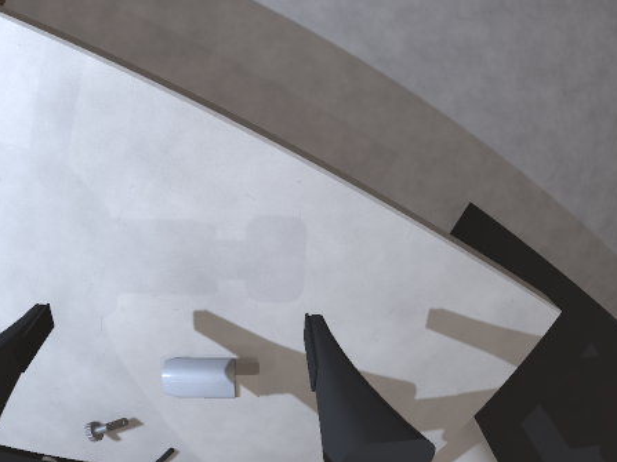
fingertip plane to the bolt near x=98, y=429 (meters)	0.046
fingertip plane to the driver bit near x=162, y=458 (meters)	0.052
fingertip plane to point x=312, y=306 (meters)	0.057
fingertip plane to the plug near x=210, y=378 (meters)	0.038
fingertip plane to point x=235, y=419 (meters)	0.056
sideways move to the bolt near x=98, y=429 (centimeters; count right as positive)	-7.4
